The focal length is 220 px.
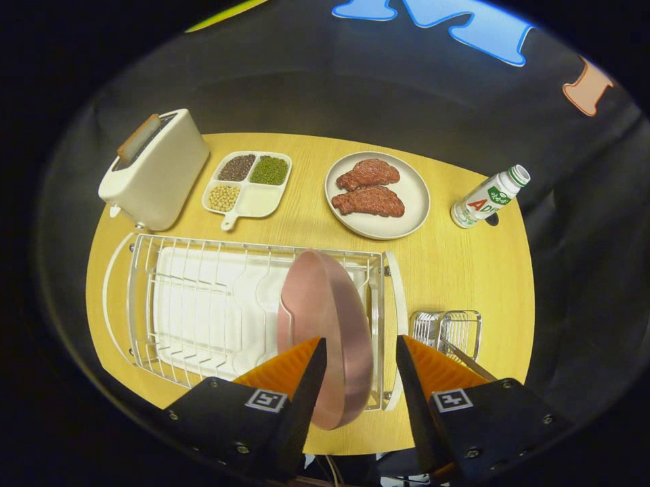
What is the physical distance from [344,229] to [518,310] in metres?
0.44

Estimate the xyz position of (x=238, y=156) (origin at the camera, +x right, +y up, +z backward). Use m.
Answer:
(-0.195, 0.214, -0.424)

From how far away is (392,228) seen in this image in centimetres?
37.7

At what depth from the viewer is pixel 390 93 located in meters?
0.33

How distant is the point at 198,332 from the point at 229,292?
0.10 metres

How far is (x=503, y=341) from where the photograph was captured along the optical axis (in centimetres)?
29.9

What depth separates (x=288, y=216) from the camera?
1.258 ft

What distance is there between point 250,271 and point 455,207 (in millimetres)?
408

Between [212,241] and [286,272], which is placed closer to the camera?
[212,241]

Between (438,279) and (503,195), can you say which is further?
(438,279)

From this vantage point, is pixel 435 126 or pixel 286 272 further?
pixel 435 126

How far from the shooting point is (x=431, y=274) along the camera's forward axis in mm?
357

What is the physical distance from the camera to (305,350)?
0.12 meters

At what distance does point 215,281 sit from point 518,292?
60.8cm

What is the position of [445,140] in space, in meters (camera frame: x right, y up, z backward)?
(0.269, 0.287, -0.413)

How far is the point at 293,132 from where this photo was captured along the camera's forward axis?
47.9 centimetres

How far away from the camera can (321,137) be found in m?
0.48

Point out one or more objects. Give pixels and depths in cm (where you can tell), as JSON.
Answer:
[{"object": "pink plate", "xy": [326, 318]}, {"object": "small wire basket", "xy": [445, 329]}, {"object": "small white bottle", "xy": [488, 197], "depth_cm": 29.4}, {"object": "white wire dish rack", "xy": [198, 304]}, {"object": "metal spoon handle", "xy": [468, 362]}, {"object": "wooden table", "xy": [461, 271], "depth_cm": 36.3}]
